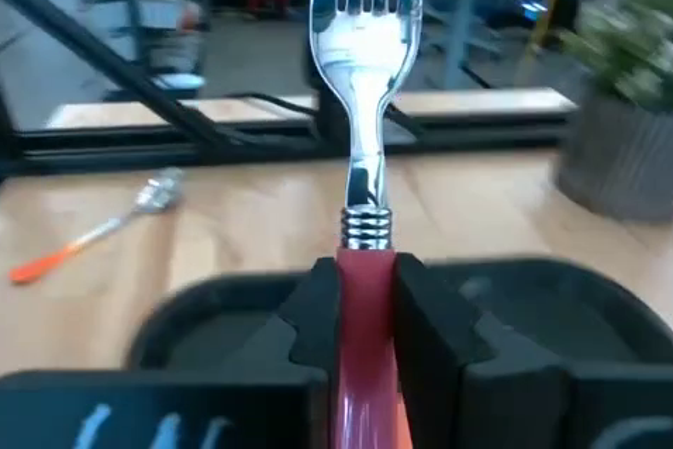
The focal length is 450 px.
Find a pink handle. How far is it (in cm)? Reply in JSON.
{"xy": [369, 397], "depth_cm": 8.9}
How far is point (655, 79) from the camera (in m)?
0.352
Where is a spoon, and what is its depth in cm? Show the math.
Pixel: (159, 194)
Edge pixels: (21, 285), (182, 177)
Apparent size = sqrt((182 - 21)^2 + (285 - 177)^2) = 194 px
Physical size ≈ 17.7 cm
Depth = focal length * physical size / apparent size = 450 * 17.7 / 194 = 41.1 cm
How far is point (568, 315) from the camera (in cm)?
33.2
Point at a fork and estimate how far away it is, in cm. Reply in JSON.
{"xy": [365, 28], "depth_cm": 9.6}
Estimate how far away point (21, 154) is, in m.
0.484
